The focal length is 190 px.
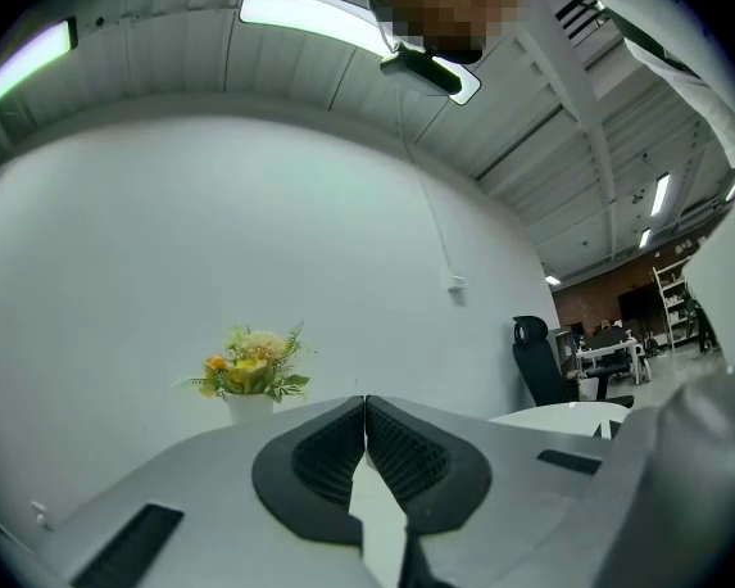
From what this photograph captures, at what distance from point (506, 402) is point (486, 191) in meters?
1.883

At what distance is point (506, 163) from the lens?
1440 millimetres

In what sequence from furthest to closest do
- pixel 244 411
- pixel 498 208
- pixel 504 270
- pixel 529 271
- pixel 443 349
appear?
pixel 498 208, pixel 529 271, pixel 504 270, pixel 443 349, pixel 244 411

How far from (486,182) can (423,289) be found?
1714 millimetres

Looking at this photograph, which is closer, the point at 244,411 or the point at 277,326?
the point at 244,411

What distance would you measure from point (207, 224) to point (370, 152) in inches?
38.10

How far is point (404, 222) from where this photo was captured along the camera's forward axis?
890mm

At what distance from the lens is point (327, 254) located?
643 mm

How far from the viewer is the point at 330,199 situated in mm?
741

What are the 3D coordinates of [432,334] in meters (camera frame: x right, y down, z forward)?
(0.256, 0.156, 0.723)

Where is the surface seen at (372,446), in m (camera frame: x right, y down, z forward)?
(0.003, 0.086, 0.091)

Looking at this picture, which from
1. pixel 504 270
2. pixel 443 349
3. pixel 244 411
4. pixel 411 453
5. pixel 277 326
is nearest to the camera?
pixel 411 453

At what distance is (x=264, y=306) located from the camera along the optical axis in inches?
19.54

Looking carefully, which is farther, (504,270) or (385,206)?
(504,270)

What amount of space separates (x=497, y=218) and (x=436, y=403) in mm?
1751

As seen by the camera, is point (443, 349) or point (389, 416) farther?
point (443, 349)

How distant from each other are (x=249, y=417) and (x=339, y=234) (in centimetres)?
62.5

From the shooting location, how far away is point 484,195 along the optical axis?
1.653m

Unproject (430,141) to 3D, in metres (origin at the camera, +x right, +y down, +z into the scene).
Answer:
(0.526, -1.275, 1.356)

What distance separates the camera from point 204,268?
1.480ft

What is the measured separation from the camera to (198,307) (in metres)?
0.413

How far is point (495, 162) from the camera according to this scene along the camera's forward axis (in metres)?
1.497

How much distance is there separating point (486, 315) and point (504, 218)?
1.423 metres
